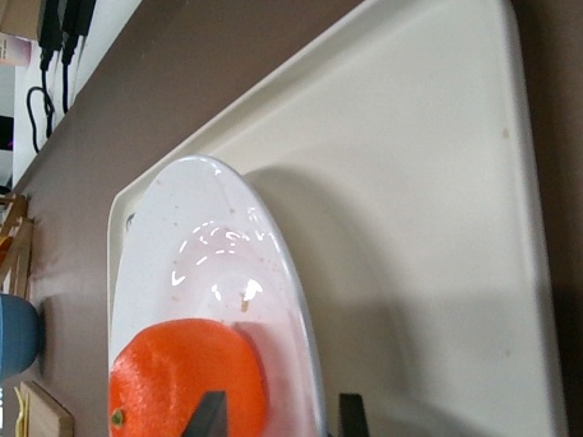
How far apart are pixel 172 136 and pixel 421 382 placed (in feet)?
0.862

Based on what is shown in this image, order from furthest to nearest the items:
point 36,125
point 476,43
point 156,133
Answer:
point 36,125
point 156,133
point 476,43

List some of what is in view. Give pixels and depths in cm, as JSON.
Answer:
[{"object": "white plate", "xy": [212, 255], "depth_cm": 25.7}, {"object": "orange", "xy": [188, 395], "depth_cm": 19.2}, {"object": "cream tray", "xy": [415, 190], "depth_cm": 16.7}]

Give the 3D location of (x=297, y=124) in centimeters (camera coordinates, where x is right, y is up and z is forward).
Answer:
(0.3, 4.3, 22.8)

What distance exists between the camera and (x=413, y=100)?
17.1 centimetres

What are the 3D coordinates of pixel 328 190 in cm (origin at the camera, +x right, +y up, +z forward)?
(1.6, 1.2, 20.7)

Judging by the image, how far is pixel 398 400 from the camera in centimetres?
16.7

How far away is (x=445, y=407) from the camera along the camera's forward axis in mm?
150

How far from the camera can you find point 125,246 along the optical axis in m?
0.308

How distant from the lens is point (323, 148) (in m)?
0.211

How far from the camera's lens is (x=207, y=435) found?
13.3 centimetres

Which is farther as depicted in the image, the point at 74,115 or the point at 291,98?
the point at 74,115

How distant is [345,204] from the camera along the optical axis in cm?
19.7

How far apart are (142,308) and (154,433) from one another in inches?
5.03

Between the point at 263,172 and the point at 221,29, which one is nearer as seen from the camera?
the point at 263,172

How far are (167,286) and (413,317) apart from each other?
17.0 centimetres

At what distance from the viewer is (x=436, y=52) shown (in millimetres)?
164

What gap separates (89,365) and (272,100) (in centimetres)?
41.1
